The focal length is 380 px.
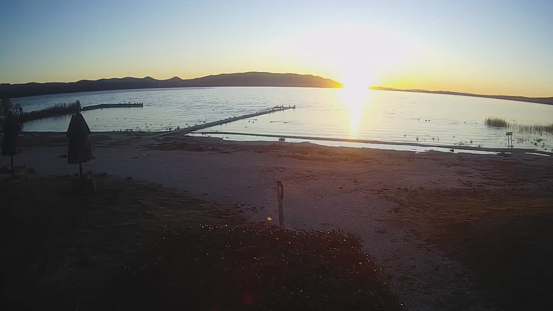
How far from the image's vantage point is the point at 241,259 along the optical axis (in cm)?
812

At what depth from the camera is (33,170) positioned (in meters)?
21.3

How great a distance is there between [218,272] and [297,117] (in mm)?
71004

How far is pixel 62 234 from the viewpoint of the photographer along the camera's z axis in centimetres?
1126

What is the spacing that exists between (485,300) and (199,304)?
589 cm

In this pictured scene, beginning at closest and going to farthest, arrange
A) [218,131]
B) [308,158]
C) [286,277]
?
[286,277]
[308,158]
[218,131]

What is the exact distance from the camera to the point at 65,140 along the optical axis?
37.5 metres

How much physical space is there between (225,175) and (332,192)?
6842 mm

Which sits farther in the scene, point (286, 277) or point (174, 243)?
point (174, 243)

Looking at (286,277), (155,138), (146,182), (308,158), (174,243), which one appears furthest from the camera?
(155,138)

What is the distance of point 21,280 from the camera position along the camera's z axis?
8.58 m

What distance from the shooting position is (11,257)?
9679mm

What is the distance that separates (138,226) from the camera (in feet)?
39.7

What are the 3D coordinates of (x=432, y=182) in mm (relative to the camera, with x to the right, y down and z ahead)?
(8458, 1484, 20338)

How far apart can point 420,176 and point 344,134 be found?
2931 centimetres

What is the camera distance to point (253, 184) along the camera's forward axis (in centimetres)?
1963

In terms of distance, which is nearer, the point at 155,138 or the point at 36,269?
the point at 36,269

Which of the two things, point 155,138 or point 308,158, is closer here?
point 308,158

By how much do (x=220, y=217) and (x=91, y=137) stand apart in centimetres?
3195

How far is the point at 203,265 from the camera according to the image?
7.80m

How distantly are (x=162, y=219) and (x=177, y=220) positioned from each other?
1.77 ft

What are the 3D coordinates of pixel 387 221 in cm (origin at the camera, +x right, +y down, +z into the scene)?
(393, 235, 1336)

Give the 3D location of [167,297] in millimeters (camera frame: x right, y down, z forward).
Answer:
(-1919, 2508, 6832)
